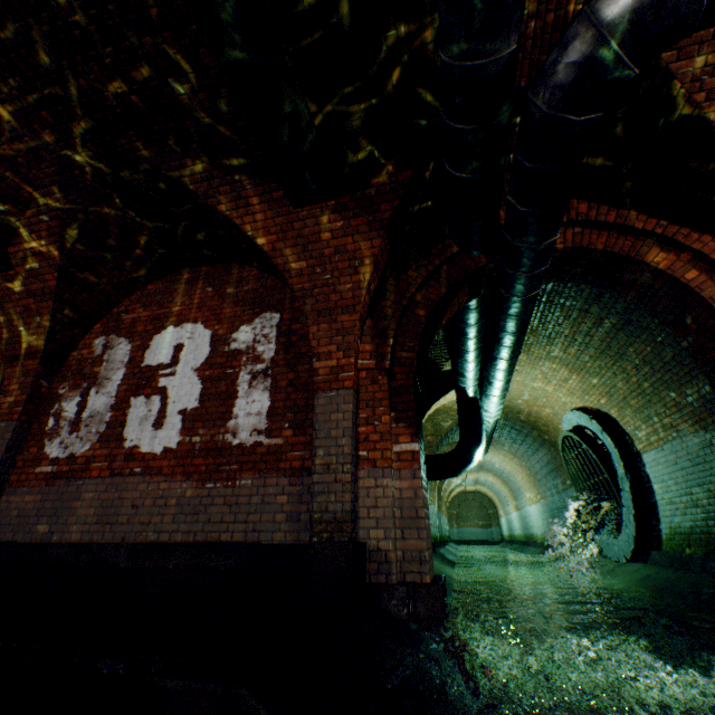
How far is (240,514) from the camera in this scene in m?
3.95

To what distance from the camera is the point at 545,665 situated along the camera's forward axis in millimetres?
2980

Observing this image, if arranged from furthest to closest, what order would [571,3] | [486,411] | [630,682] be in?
1. [486,411]
2. [571,3]
3. [630,682]

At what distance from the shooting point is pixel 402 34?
3.09 metres

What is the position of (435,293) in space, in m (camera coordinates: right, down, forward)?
(1.00, -0.83, 4.59)

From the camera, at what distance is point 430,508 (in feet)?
56.6

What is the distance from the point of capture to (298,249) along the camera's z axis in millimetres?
4473

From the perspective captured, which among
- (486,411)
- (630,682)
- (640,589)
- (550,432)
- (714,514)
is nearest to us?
(630,682)

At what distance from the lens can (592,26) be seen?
2.42 m

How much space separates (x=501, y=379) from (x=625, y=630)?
14.1 feet

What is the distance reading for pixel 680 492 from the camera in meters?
5.84

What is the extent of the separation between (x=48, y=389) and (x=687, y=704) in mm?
7843

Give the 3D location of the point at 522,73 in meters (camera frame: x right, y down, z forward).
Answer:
(1.60, -2.75, 3.46)

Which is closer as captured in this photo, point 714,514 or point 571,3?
point 571,3

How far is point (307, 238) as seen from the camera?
4414 mm

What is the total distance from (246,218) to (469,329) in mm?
4046

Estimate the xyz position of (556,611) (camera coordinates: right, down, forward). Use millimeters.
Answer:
(2833, 3610, 5078)

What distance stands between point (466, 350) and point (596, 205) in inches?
130

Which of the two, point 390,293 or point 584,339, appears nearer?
point 390,293

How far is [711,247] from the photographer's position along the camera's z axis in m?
3.80

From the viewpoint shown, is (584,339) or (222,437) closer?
(222,437)

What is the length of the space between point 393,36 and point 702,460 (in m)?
6.75

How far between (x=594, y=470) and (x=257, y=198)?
8.98 meters
